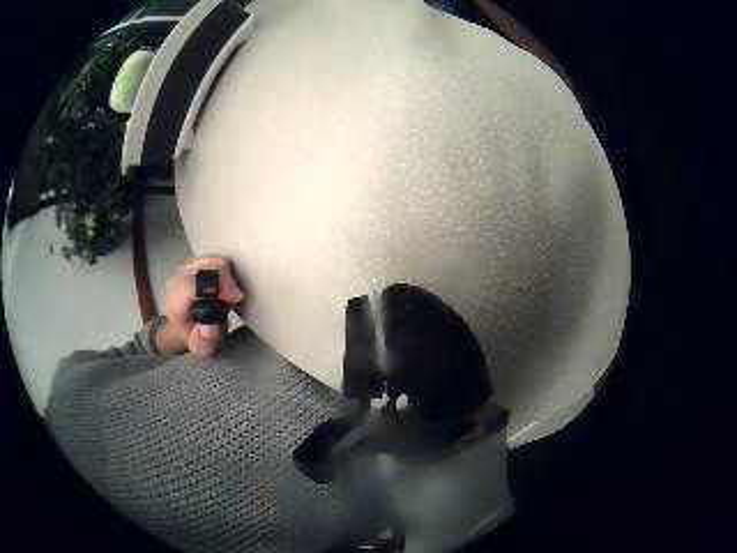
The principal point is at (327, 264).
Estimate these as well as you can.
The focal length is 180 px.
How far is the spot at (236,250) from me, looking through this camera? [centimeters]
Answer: Around 16.7 cm.
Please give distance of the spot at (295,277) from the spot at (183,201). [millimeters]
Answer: 350 mm or so.
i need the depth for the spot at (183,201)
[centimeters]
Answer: Somewhere near 28.9 cm.
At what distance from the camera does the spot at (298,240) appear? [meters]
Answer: About 0.113 m from the camera.
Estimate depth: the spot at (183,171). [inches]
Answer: 10.9 in, roughly.
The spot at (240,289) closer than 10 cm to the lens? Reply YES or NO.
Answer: NO.
